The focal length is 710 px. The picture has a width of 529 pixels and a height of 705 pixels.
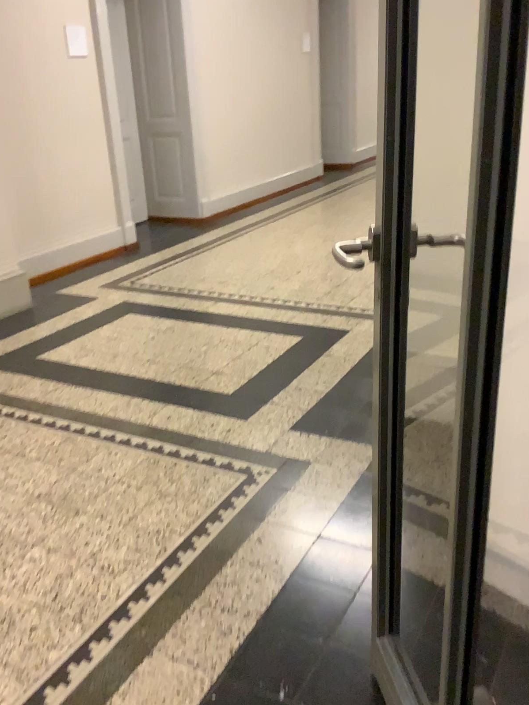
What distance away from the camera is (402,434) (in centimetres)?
219

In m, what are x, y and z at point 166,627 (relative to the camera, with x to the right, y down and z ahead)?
(-0.26, 0.73, 1.88)

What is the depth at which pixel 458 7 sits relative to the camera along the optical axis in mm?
2354

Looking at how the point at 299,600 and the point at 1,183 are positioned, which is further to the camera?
the point at 1,183

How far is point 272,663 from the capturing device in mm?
1735

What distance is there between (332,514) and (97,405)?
1.34 m

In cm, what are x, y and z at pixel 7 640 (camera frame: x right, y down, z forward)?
(-67, 76, 186)

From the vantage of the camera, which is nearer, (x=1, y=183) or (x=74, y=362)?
(x=74, y=362)

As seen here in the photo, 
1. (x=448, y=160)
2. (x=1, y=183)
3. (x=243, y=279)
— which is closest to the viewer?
(x=448, y=160)

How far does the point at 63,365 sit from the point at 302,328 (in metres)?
1.32

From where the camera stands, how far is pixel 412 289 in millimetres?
2876

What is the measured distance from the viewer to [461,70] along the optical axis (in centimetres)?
246

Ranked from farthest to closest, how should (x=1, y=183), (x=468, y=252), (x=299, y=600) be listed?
1. (x=1, y=183)
2. (x=299, y=600)
3. (x=468, y=252)

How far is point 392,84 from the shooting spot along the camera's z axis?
1119 millimetres

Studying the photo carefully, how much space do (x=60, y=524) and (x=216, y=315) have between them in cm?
214

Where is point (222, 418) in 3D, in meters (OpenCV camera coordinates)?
(-0.18, 0.28, 3.02)

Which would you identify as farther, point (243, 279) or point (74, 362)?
point (243, 279)

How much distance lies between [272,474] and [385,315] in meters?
1.33

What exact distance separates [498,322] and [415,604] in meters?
1.13

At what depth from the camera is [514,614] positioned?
184 centimetres

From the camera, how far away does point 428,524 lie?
7.85 feet

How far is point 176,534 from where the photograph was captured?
226 centimetres

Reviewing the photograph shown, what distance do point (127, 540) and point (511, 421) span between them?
48.4 inches
